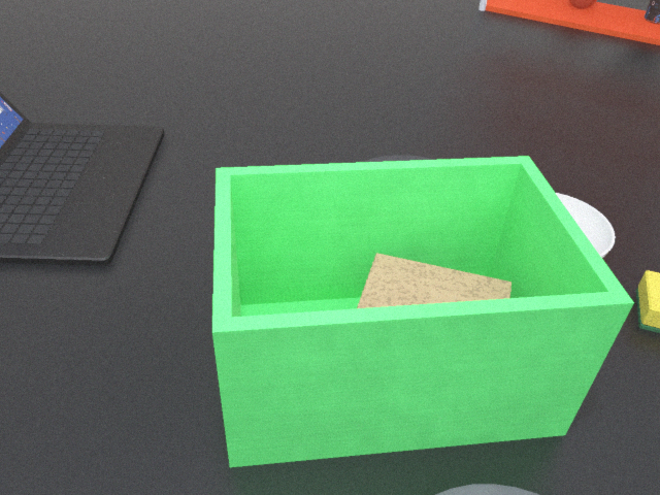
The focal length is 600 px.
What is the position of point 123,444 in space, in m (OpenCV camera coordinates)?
(-0.179, 0.171, 0.520)

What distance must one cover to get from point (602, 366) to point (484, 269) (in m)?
0.152

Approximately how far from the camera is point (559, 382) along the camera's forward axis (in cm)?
48.8

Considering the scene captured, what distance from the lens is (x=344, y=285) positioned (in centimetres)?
64.9

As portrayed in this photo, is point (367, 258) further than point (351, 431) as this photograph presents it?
Yes

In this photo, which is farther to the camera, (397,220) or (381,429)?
(397,220)

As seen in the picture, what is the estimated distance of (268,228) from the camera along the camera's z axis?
0.585 meters

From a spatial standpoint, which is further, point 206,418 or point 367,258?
point 367,258

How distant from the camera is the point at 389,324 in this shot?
0.416m

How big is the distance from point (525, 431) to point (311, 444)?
7.48 inches

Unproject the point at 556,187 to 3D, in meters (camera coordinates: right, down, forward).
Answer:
(0.320, -0.085, 0.853)

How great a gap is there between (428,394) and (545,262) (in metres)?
0.166

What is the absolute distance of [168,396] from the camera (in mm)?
559

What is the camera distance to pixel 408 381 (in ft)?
1.513

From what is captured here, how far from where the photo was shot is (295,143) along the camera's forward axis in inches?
36.06

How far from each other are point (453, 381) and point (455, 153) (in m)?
0.517

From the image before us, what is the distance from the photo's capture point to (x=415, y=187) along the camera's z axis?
0.576 m

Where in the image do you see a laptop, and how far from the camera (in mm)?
[0,166], 817 mm
